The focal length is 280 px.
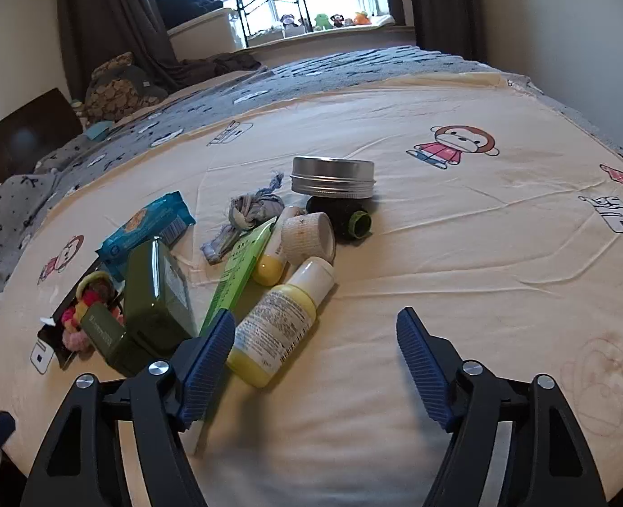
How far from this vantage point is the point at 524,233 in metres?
0.16

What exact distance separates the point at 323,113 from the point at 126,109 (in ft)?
4.82

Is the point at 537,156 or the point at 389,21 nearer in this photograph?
the point at 537,156

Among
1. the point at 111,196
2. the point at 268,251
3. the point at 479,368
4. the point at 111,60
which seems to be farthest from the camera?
the point at 111,60

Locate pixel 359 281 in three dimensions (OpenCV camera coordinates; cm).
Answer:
(3.0, 1.7, 16.9)

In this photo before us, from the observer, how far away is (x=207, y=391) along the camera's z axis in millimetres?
81

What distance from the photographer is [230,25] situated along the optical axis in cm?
114.8

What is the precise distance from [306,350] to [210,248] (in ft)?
0.40

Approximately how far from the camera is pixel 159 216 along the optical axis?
0.712 feet

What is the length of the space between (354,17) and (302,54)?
86.6 centimetres

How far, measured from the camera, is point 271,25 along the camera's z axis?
159.1 centimetres

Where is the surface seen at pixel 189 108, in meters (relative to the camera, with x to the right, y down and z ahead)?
(-0.383, -0.452, 0.724)

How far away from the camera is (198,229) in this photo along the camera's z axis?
0.819 feet

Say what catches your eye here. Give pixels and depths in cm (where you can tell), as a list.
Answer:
- grey cloth scrap (246, 213): 21.3 cm
- wall (584, 37)
- metal tin (332, 177): 19.1 cm
- yellow bottle (278, 321): 13.5 cm

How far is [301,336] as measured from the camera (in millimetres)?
141

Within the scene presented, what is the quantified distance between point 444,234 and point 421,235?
1.7cm

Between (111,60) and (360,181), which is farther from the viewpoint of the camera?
(111,60)

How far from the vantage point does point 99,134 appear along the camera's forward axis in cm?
97.1
